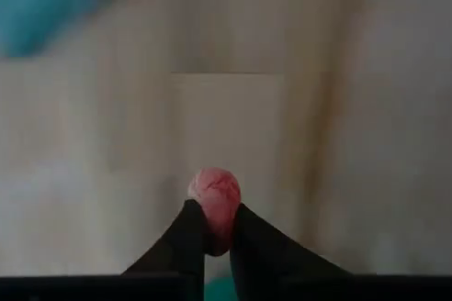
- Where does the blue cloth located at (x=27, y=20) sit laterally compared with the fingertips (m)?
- 0.075 m left
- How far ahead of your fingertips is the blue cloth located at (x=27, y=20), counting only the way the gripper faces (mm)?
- 34 mm
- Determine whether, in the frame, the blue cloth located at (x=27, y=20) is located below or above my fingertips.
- above
